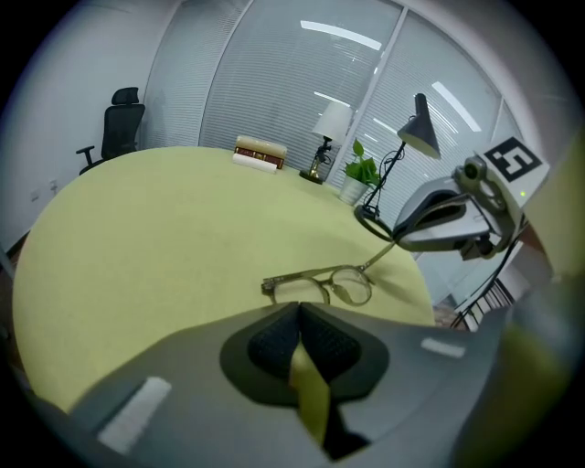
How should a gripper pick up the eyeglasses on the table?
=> Gently, by the frame, avoiding the lenses
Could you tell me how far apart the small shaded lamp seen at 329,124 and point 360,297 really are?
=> 651 mm
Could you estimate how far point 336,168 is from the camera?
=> 851 mm
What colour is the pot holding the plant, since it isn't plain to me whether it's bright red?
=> White
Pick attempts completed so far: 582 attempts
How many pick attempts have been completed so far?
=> 582 pick attempts have been completed so far.
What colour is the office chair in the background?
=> Black
